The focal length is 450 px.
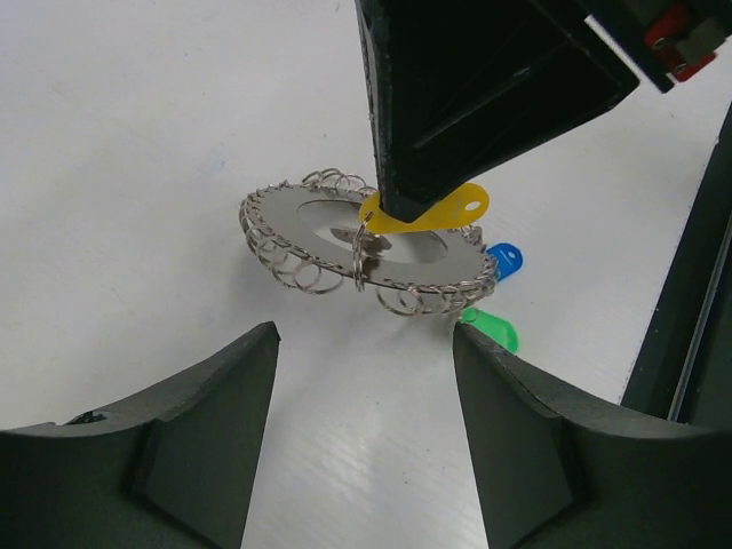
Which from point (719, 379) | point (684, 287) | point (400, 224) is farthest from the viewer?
point (684, 287)

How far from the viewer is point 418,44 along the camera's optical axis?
0.324 feet

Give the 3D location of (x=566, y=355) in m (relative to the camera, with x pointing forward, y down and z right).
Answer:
(0.275, 0.042, 0.128)

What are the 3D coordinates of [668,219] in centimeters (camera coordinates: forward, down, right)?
(33.2, -5.1, 23.3)

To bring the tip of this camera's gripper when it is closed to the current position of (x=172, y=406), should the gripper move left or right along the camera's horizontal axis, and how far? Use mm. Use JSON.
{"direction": "left", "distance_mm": 33}

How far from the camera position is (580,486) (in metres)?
0.060

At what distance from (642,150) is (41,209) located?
0.451m

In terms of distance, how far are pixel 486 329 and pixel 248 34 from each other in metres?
0.320

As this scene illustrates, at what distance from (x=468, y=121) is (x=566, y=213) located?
0.240m

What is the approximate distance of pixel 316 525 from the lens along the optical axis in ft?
0.730

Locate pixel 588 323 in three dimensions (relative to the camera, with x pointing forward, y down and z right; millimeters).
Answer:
(286, 24, 147)

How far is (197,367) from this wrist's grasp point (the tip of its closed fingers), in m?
0.057

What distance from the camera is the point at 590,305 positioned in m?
0.292

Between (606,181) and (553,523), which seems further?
(606,181)

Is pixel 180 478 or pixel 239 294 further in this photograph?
pixel 239 294

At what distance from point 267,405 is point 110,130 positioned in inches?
11.37

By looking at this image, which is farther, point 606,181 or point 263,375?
point 606,181

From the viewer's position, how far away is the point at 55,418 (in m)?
0.239

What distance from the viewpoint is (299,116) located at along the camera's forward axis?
0.347 m

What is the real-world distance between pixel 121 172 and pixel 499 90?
0.940 feet

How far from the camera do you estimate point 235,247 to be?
290 mm

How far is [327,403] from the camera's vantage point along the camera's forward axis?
0.249m

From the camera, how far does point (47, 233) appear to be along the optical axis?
28.8cm

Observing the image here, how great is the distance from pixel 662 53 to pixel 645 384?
242 millimetres

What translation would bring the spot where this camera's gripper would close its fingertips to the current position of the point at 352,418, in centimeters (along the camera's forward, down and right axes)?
(9.7, 5.5, -0.2)

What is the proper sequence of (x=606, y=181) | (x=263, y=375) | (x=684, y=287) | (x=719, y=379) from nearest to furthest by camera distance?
(x=263, y=375) < (x=719, y=379) < (x=684, y=287) < (x=606, y=181)

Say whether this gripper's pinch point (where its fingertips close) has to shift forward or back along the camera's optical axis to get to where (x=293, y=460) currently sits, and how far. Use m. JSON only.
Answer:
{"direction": "forward", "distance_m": 0.085}
